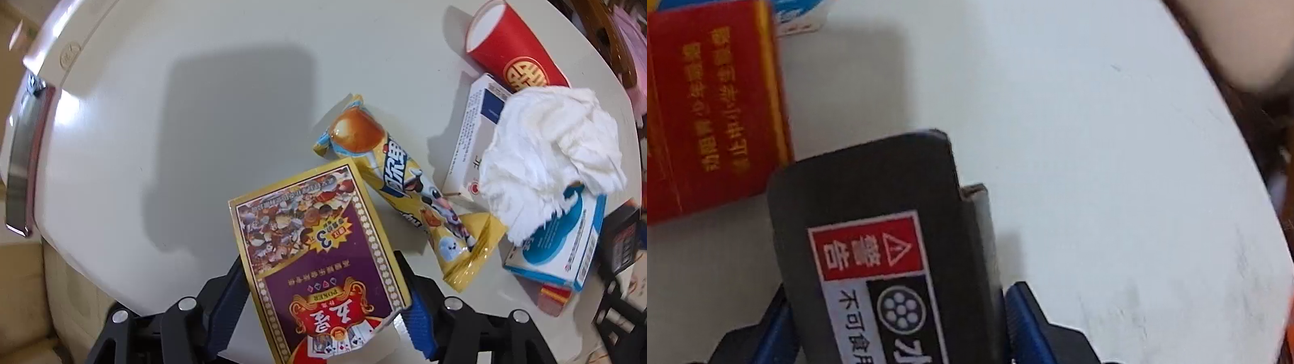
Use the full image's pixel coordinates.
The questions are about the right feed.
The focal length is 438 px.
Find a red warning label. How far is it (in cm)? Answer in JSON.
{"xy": [866, 246], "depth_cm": 9.1}
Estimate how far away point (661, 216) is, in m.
0.101
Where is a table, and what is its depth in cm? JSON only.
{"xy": [1084, 84], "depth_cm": 21.2}
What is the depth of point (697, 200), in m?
0.106
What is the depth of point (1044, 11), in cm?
21.5
